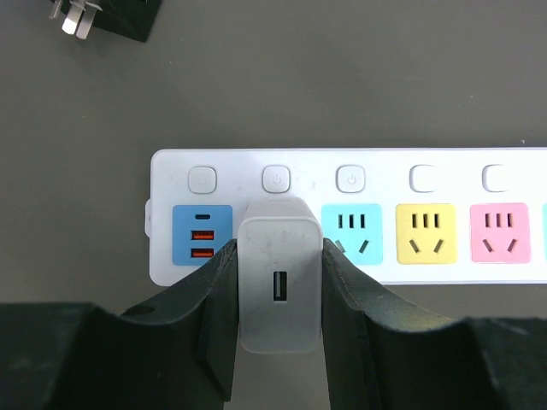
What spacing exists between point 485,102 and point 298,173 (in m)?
0.141

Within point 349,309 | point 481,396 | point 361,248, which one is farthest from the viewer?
point 361,248

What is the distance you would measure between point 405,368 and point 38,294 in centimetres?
24.4

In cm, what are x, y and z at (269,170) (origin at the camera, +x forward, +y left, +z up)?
(18.7, 0.5, 2.0)

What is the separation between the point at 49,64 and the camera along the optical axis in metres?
0.224

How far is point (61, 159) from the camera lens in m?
0.220

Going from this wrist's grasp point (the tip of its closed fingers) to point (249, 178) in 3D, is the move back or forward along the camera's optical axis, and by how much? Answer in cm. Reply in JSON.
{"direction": "forward", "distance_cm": 3.7}

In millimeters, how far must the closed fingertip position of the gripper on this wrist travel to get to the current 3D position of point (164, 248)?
71

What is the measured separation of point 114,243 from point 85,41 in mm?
138

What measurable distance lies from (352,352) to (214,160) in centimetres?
14.0

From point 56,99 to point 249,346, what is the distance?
8.24 inches

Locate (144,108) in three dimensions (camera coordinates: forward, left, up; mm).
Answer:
(222, 89, 65)

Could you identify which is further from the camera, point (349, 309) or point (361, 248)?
point (361, 248)

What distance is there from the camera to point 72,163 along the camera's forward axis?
8.64 inches

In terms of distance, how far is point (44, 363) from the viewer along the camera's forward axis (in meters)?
0.032

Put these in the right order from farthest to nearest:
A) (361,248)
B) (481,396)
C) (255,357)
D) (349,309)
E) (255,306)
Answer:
(255,357) → (361,248) → (255,306) → (349,309) → (481,396)

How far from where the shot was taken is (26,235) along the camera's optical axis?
0.217 metres

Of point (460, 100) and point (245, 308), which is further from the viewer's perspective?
point (460, 100)

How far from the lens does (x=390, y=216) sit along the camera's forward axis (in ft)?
0.615

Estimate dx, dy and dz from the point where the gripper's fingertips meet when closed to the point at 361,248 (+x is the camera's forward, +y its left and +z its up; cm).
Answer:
(3.7, -4.6, -0.5)

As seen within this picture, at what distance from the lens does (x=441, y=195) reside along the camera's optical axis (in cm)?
18.8

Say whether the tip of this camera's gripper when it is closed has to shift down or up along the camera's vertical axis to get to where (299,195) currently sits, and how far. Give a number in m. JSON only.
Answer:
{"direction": "up", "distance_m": 0.025}

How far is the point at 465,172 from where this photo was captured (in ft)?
0.619

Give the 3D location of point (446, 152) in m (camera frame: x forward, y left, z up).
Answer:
(0.190, -0.096, 0.030)

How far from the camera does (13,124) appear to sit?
22.1 cm

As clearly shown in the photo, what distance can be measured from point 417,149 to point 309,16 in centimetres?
11.7

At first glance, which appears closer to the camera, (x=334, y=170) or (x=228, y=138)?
(x=334, y=170)
